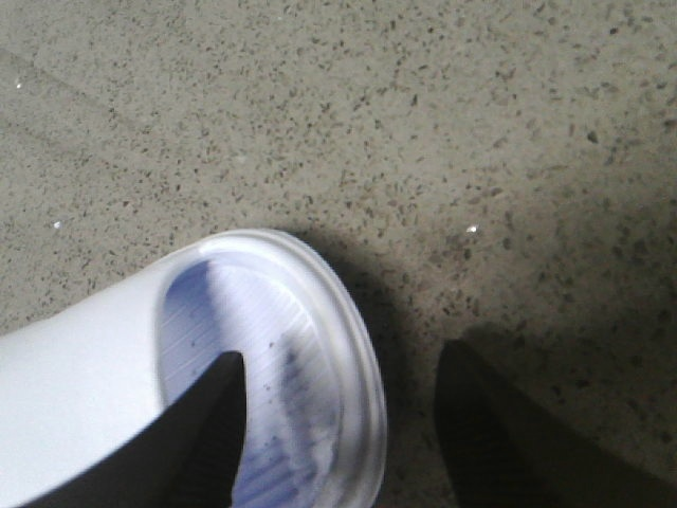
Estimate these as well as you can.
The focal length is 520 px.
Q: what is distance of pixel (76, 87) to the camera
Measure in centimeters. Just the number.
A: 27.6
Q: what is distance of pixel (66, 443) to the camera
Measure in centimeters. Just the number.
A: 12.9
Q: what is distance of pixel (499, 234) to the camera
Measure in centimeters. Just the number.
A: 13.7
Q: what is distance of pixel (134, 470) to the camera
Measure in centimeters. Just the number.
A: 7.1
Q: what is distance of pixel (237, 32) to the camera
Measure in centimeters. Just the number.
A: 21.9
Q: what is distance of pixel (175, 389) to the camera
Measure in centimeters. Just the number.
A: 13.2
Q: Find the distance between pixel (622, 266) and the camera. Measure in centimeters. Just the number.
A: 12.0
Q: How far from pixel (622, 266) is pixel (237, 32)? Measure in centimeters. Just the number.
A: 17.4
